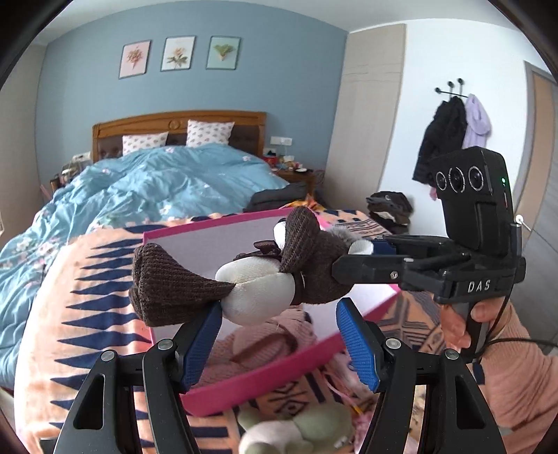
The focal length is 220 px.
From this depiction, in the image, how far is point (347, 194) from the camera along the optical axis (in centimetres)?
222.1

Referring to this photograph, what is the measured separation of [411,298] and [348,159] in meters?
2.062

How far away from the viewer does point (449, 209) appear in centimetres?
15.4

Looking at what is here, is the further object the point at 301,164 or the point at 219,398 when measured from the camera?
the point at 301,164

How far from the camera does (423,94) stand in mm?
1106

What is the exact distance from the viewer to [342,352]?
25.2 centimetres

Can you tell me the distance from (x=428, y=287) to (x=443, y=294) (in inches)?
0.42

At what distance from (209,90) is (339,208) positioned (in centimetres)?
188.3

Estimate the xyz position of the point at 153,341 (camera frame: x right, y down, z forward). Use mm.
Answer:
(-113, 83, 153)

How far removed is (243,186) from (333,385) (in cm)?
108.5

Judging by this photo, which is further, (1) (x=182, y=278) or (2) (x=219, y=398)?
(2) (x=219, y=398)

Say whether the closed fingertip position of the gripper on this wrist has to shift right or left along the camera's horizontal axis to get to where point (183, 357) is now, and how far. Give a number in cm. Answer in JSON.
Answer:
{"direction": "left", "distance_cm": 3.6}

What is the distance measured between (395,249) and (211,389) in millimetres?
191

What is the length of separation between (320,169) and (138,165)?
200.7cm

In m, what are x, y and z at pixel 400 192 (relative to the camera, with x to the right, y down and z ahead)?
(1.025, -0.464, 1.596)

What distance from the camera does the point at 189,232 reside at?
1.017 feet

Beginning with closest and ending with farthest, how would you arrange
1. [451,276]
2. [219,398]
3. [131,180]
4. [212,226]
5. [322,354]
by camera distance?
[451,276] → [219,398] → [322,354] → [212,226] → [131,180]

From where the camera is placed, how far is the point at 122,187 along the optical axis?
93.1 centimetres

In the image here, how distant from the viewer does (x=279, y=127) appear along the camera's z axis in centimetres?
204.0

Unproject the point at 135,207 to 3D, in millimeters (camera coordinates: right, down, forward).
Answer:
(-584, -156, 717)

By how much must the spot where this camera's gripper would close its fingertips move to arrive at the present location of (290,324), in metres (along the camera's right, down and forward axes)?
(0.012, 0.061, 0.124)

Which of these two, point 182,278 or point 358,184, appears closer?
point 182,278

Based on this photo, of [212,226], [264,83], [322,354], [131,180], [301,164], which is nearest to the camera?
[322,354]

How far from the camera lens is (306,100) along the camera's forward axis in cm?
192.9

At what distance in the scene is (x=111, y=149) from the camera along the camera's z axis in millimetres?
1399

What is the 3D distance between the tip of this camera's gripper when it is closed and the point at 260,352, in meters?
0.133

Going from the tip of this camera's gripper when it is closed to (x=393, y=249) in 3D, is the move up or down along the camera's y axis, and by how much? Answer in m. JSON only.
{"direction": "up", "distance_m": 0.033}
